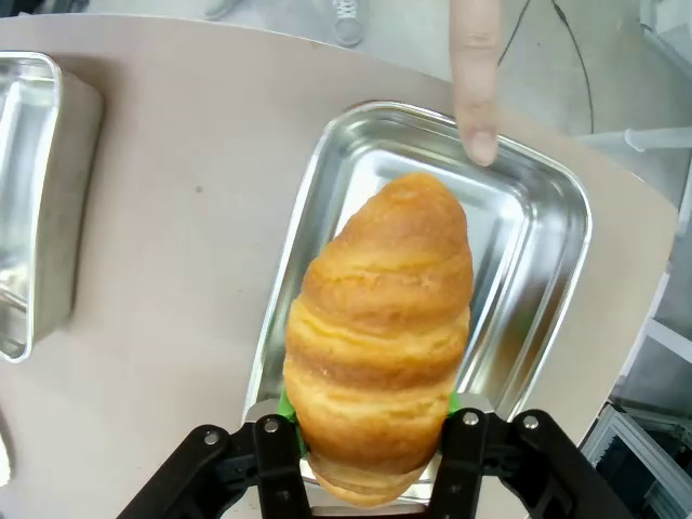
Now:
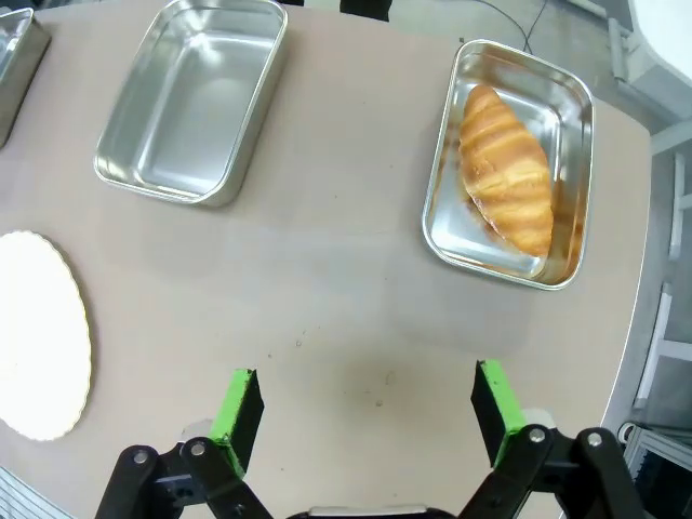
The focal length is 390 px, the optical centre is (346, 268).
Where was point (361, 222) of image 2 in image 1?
[204, 360]
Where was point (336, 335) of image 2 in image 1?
hidden
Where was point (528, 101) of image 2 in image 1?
[476, 178]
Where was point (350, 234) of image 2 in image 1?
[194, 372]
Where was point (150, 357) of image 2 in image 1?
[46, 444]
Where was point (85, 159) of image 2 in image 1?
out of view
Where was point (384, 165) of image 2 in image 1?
[228, 290]
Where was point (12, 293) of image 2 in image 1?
out of view
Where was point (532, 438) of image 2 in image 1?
on the gripper
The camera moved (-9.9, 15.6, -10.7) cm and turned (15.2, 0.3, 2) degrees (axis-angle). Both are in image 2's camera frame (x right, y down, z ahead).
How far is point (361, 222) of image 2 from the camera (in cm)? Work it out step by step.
Same point in image 1: (204, 360)
Lens distortion: too large to triangulate
Estimated depth ~ 31.2 cm
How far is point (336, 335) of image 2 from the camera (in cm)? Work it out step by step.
Same point in image 1: hidden, so can't triangulate
Estimated depth ~ 30.8 cm
